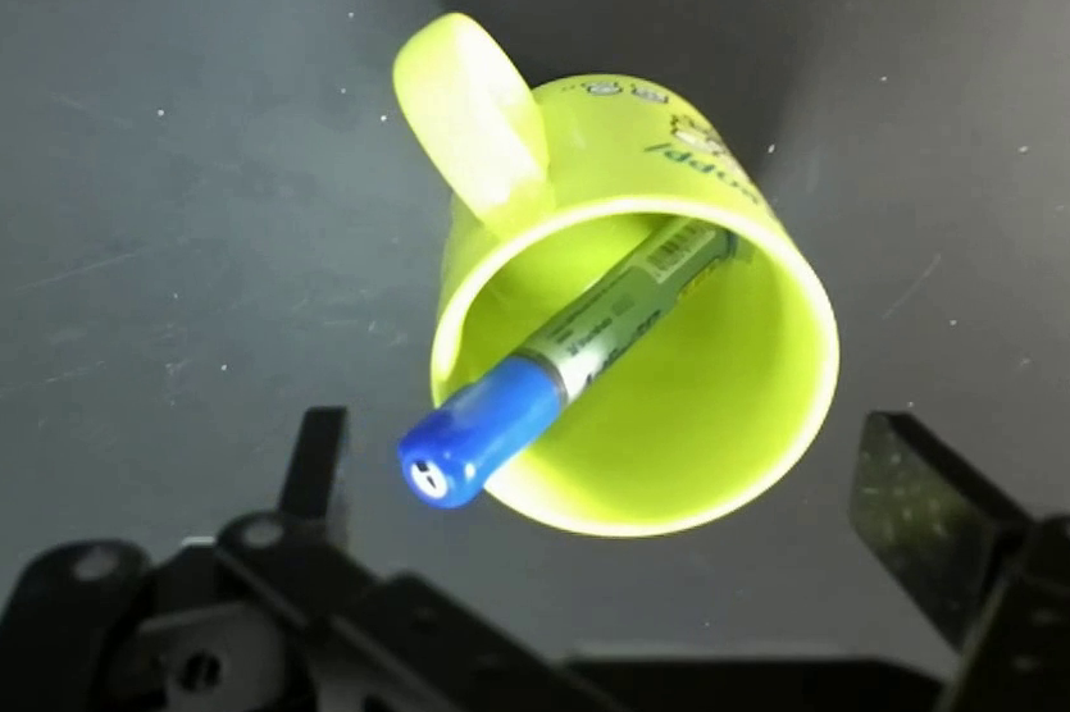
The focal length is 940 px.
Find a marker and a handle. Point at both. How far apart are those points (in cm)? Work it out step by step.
Marker: at (499, 411), depth ≈ 19.3 cm
Handle: at (459, 85), depth ≈ 19.4 cm
Difference across the image ≈ 6.8 cm
Depth difference = 19.4 − 19.3 = 0.1 cm
Straight-line distance = √(difference across the image² + depth difference²) = √(6.8² + 0.1²) = 6.8 cm
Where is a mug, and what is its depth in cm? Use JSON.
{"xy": [578, 159], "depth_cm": 20.4}
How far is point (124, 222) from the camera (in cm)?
29.5
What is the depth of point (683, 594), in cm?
36.4
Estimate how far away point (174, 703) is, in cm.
11.2
